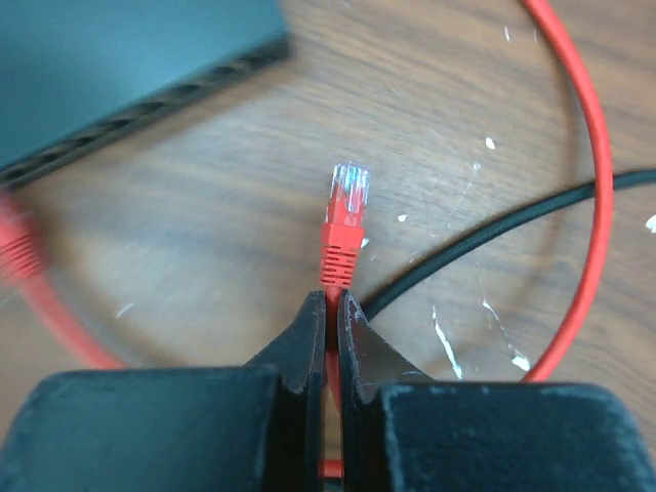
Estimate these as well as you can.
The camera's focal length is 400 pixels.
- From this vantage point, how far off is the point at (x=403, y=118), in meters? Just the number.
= 0.166
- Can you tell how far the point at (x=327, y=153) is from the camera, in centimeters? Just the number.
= 16.6
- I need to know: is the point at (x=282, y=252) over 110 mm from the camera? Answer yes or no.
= yes
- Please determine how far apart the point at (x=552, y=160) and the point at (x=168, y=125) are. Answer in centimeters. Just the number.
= 16.1
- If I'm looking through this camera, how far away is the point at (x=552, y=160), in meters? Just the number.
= 0.170
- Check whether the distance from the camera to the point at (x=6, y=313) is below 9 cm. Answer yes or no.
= no
